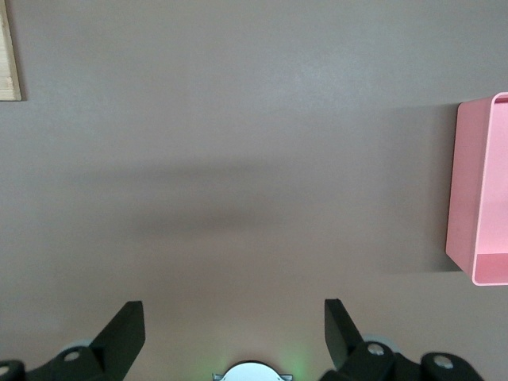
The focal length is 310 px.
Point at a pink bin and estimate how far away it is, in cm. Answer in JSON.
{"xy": [477, 240], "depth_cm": 51.3}
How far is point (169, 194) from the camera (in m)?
0.615
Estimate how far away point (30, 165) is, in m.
0.611
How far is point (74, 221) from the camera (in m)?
0.635
